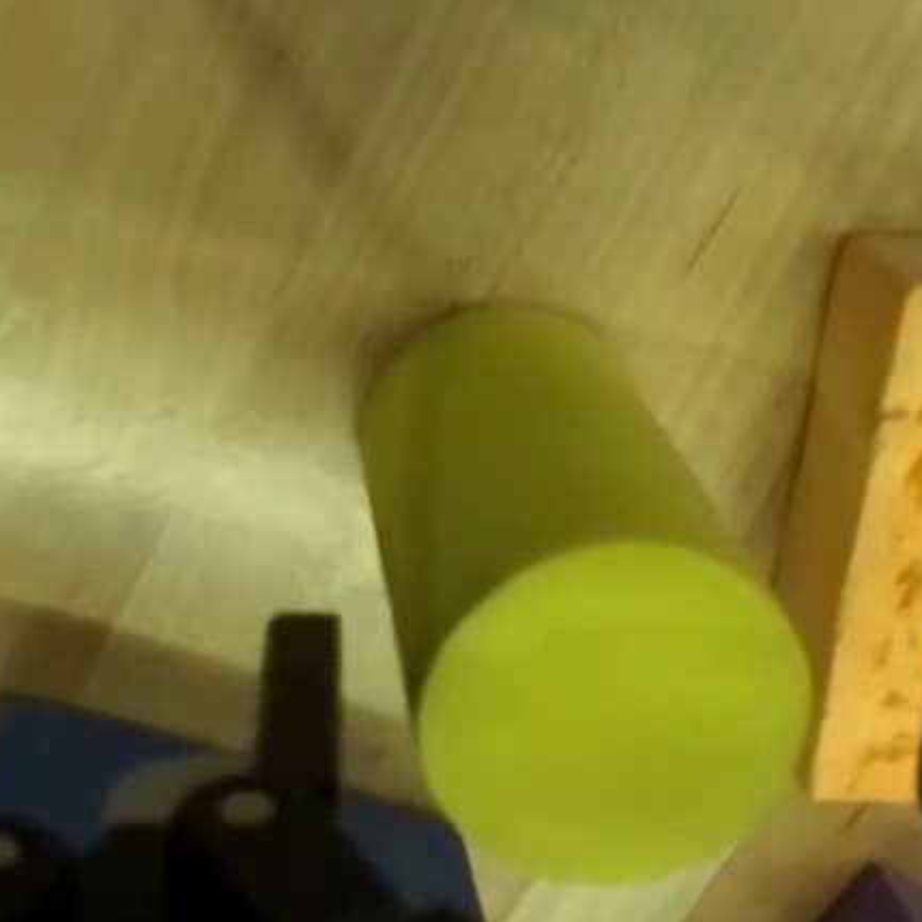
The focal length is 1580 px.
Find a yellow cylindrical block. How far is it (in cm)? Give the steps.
Position in the image: (602, 652)
Endpoints: (411, 694), (708, 501)
Size in pixels = sqrt((708 - 411)^2 + (694 - 501)^2) = 354 px
Physical size ≈ 3.5 cm
Depth = focal length * physical size / size in pixels = 1580 * 3.5 / 354 = 15.6 cm
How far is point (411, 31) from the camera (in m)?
0.191
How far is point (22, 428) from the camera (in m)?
0.210
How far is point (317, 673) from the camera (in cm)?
14.7
